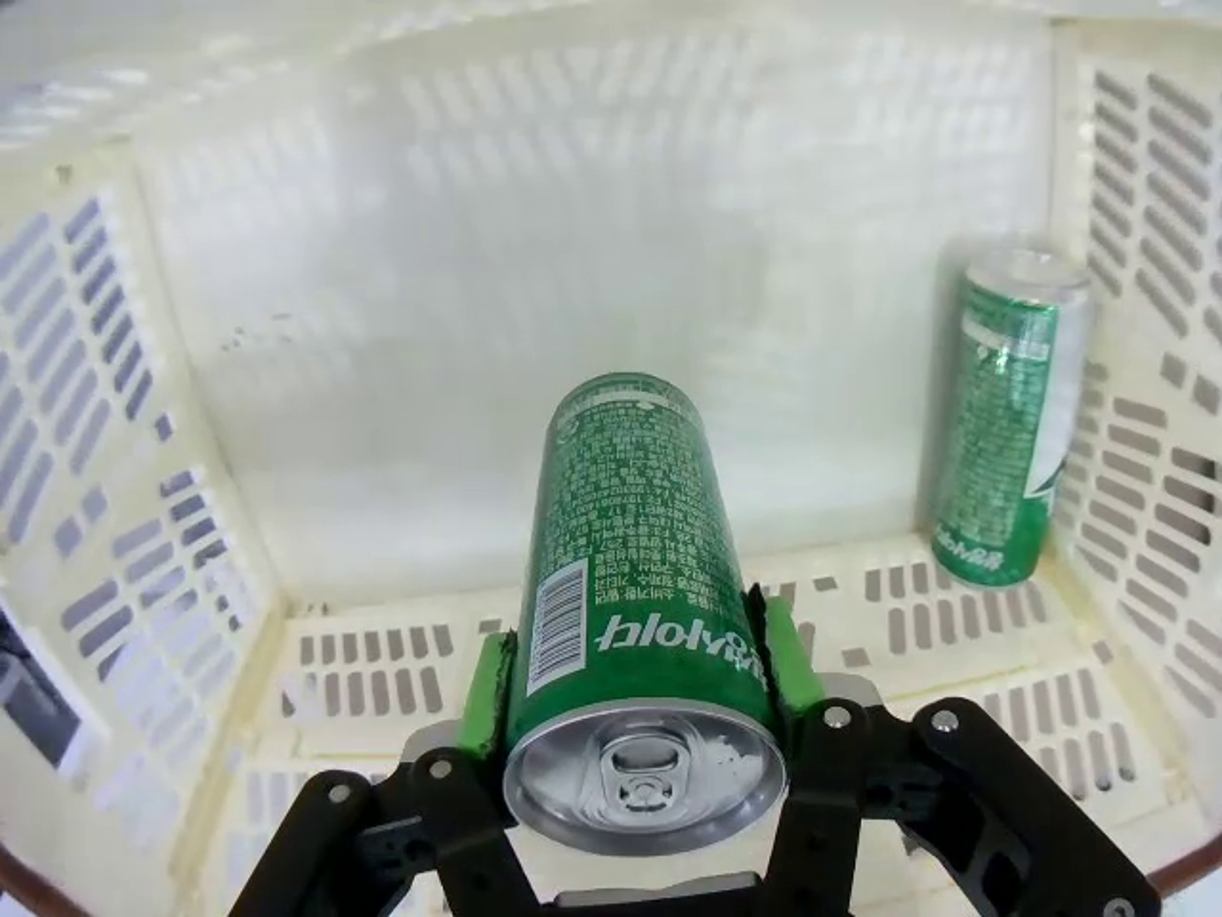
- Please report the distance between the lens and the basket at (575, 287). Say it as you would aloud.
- Twenty-four centimetres
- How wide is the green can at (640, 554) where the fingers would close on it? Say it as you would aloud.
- Four centimetres
